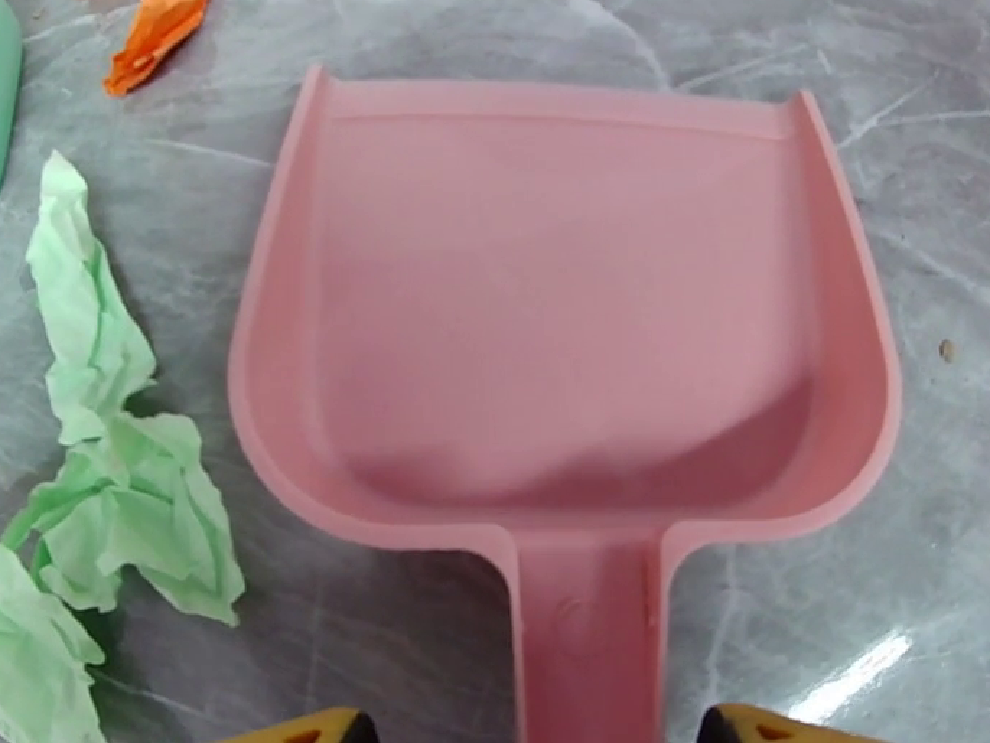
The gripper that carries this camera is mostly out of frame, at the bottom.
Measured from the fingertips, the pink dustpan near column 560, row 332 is 8.7 cm away.
